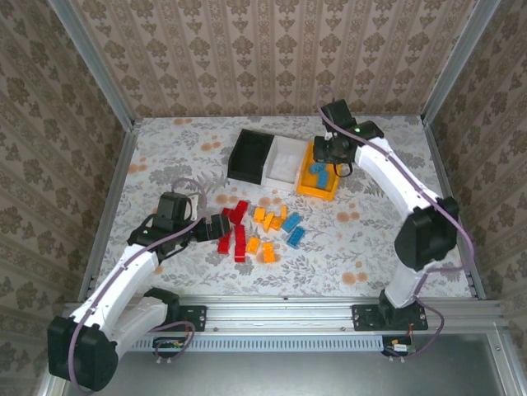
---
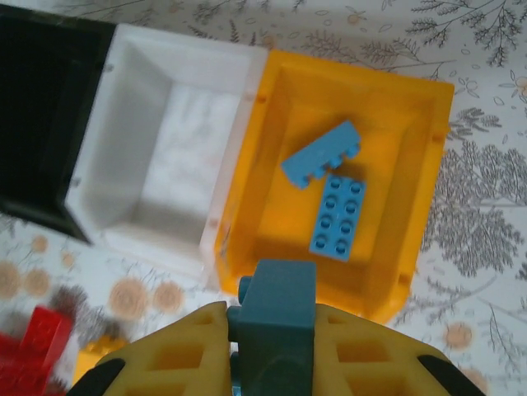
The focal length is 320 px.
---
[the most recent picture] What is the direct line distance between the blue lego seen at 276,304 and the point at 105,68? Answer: 0.237 m
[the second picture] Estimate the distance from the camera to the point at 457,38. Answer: 0.269 m
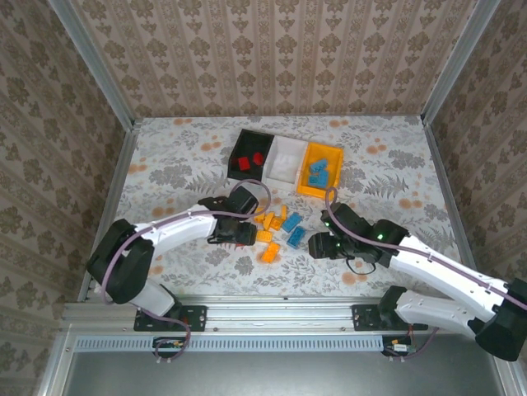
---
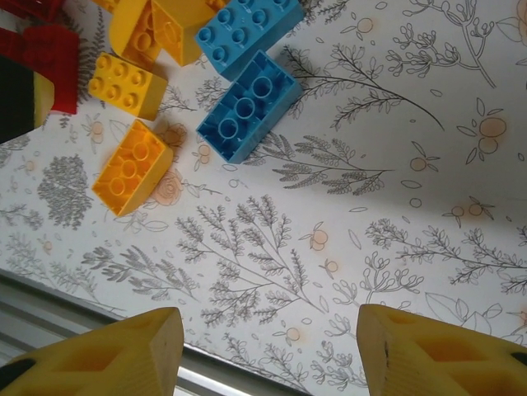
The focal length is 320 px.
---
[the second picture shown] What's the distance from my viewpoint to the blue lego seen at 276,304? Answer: 0.082 m
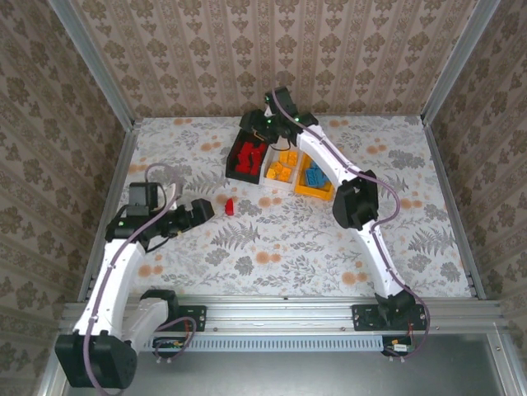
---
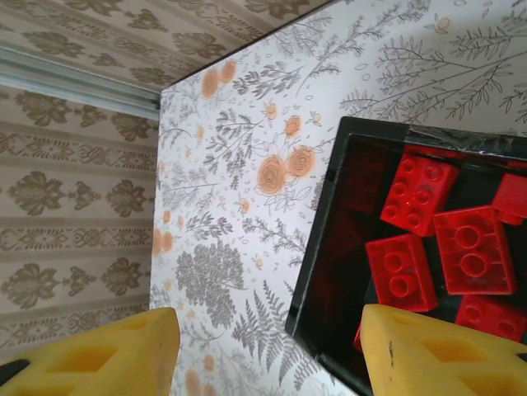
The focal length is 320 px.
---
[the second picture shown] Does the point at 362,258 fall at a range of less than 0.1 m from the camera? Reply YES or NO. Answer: NO
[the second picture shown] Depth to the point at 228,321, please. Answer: 0.083 m
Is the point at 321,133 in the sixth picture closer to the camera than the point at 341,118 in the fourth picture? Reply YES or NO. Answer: NO
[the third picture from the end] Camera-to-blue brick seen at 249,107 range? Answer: 0.205 m
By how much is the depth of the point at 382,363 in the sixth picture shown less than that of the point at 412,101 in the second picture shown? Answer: 0.131 m
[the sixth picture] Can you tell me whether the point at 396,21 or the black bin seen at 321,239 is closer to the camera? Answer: the black bin seen at 321,239
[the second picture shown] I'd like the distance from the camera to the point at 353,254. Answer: 0.270 m
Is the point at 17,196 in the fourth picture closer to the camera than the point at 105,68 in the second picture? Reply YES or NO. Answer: NO
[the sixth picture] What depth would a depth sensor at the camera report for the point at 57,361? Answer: 0.064 m
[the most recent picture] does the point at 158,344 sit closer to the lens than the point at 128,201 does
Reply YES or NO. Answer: YES
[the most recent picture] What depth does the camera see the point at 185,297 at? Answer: 0.453 m
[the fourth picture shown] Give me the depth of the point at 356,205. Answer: 0.201 m
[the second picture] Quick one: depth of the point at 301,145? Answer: 0.283 m
